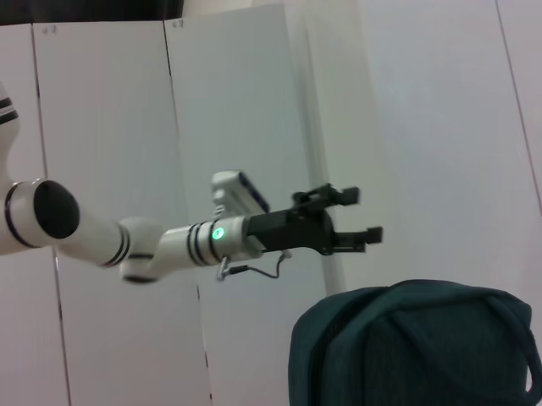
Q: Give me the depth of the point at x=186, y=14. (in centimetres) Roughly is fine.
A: Its depth is about 354 centimetres.
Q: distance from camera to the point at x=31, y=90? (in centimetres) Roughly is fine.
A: Depth: 150 centimetres.
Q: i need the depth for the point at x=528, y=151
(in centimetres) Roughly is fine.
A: Estimated at 71 centimetres.
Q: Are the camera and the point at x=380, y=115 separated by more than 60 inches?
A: No.
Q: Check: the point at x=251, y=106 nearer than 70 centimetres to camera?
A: No.
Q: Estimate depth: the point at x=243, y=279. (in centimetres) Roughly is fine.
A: The depth is 146 centimetres.
